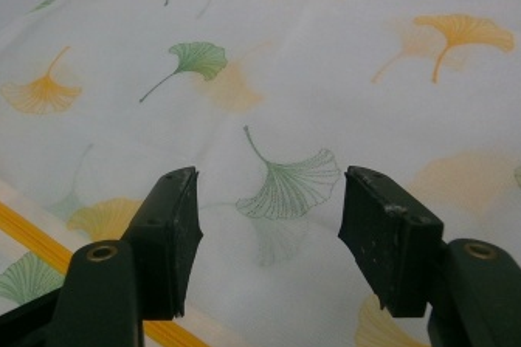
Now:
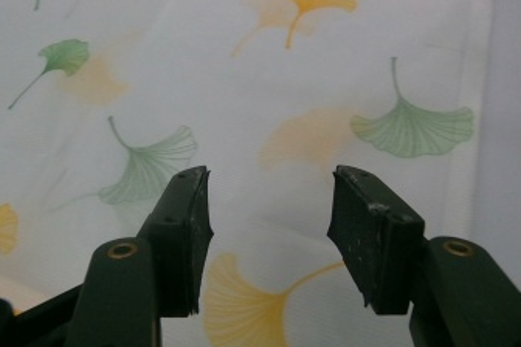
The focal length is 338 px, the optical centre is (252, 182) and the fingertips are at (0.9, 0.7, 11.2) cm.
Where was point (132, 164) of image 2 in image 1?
[271, 180]
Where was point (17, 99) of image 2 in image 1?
[149, 94]
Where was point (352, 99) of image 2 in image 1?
[513, 149]
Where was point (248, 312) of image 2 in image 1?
out of view
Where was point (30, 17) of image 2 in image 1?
[159, 12]
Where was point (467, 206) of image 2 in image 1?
out of view
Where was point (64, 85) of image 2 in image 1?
[201, 89]
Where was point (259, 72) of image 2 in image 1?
[404, 103]
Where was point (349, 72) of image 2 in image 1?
[509, 117]
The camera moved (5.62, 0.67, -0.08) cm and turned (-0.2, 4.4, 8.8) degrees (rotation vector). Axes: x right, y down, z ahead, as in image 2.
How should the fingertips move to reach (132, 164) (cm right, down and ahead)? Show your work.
In image 1: (271, 180)
Lens distortion: small
With the camera's turn undone = (271, 180) rotated by (0.2, -4.4, -8.8) degrees = (245, 178)
Parallax in x = 245 - 132 = 113 px
Pixels from centre = 245 - 252 = -7 px
Depth = (focal length * move right - pixels from centre * move ahead) / parallax = (338 * 5.62 - (-7) * (-0.08)) / 113 = (1899.56 - 0.56) / 113 = 1899 / 113 = 16.8 cm
Right of the camera = (x - centre x) * depth / focal length = (132 - 252) * 16.8 / 338 = -6.0 cm
Down from the camera = (y - centre y) * depth / focal length = (164 - 182) * 16.8 / 338 = -0.9 cm
From the fingertips = (right, down, depth) - fingertips = (-6.0, -0.9, 16.8) - (0.9, 0.7, 11.2) = (-6.9, -1.6, 5.6) cm
Between the fingers? no
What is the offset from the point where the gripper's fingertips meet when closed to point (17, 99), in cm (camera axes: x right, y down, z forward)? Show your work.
In image 1: (149, 94)
Lens distortion: small
With the camera's turn undone = (149, 94) rotated by (0.2, -4.4, -8.8) degrees = (107, 110)
Parallax in x = 107 - 17 = 90 px
Pixels from centre = 107 - 252 = -145 px
Depth = (focal length * move right - pixels from centre * move ahead) / parallax = (338 * 5.62 - (-145) * (-0.08)) / 90 = (1899.56 - 11.6) / 90 = 1887.96 / 90 = 21.0 cm
Right of the camera = (x - centre x) * depth / focal length = (17 - 252) * 21.0 / 338 = -14.6 cm
Down from the camera = (y - centre y) * depth / focal length = (99 - 182) * 21.0 / 338 = -5.2 cm
From the fingertips = (right, down, depth) - fingertips = (-14.6, -5.2, 21.0) - (0.9, 0.7, 11.2) = (-15.5, -5.9, 9.8) cm
Between the fingers? no
